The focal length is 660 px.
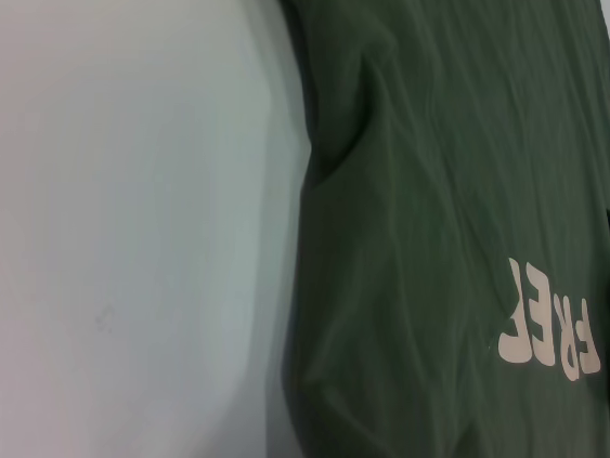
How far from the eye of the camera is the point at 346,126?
0.698ft

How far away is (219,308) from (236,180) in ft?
0.124

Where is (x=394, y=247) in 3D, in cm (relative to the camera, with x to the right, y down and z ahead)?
(2.7, 0.6, 20.0)

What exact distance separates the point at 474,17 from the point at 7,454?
0.323m

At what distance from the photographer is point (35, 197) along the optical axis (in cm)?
13.6

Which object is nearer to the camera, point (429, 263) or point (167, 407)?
point (167, 407)

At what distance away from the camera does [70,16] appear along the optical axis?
0.153 metres

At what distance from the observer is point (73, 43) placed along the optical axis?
0.496 feet

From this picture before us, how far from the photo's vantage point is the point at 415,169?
221mm

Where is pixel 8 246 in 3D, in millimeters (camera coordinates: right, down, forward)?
(-58, 3, 130)

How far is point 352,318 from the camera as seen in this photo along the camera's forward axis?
188 millimetres

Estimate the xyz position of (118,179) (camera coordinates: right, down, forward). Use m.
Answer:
(-0.043, -0.012, 0.154)

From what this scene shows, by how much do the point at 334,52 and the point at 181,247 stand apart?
3.44 inches

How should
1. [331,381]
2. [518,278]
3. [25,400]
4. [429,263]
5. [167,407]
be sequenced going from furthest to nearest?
[518,278] → [429,263] → [331,381] → [167,407] → [25,400]

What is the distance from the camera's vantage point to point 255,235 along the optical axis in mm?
188

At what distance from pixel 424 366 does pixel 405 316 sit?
1.6 cm

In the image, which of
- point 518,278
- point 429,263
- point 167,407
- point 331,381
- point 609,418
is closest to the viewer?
point 167,407

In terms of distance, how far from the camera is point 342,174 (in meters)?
0.205

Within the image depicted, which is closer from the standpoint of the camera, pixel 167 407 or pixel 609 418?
pixel 167 407

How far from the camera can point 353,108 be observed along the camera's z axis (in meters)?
0.214

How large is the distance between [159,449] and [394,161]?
0.377 feet

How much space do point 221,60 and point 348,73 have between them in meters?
0.043
